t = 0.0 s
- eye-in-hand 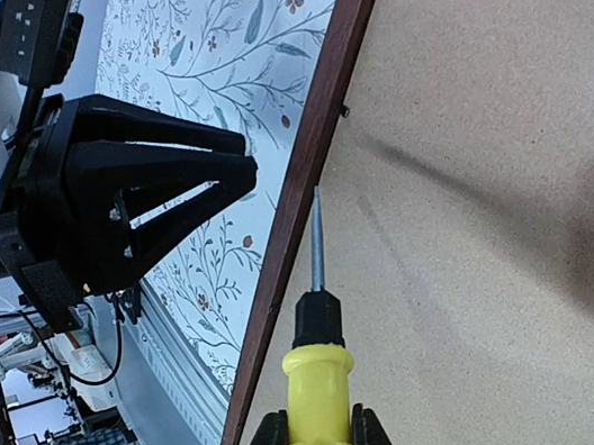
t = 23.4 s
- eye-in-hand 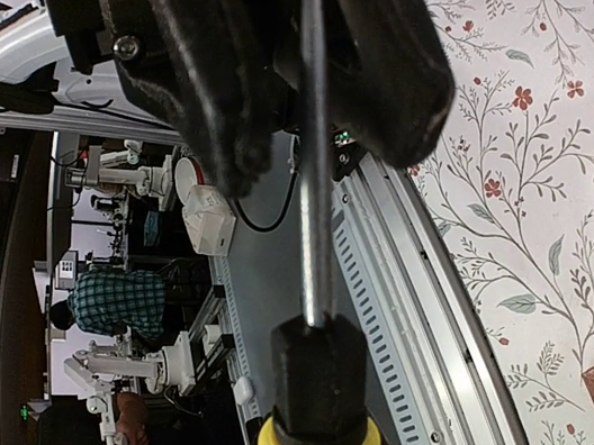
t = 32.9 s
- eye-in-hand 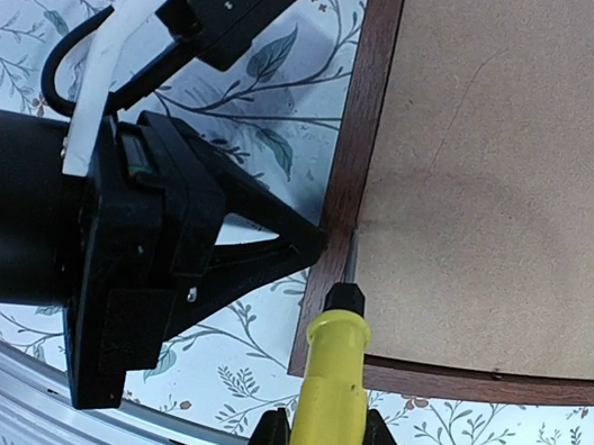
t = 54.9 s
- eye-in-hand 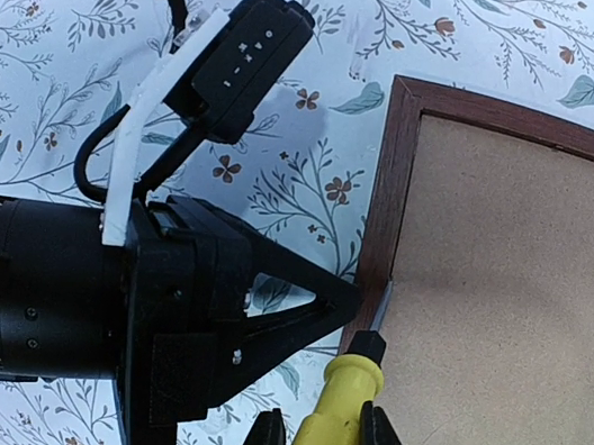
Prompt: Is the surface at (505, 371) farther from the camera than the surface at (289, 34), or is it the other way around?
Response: the surface at (505, 371)

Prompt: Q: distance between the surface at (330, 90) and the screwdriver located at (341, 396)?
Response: about 5.8 in

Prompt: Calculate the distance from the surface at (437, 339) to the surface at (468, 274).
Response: about 1.4 in

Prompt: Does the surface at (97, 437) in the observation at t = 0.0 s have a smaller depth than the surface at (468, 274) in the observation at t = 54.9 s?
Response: nope

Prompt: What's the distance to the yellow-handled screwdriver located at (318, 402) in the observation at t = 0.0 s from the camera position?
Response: about 3.2 in

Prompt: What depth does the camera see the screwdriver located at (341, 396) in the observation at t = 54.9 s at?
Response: about 3.7 in

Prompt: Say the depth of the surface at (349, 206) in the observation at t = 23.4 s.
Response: about 17.2 in

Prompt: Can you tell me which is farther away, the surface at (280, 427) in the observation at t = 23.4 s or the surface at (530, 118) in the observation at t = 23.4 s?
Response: the surface at (530, 118) in the observation at t = 23.4 s

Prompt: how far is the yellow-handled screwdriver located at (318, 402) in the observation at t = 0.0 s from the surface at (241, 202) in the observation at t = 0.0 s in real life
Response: about 7.1 in

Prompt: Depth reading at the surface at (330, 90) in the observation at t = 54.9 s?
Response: about 7.4 in

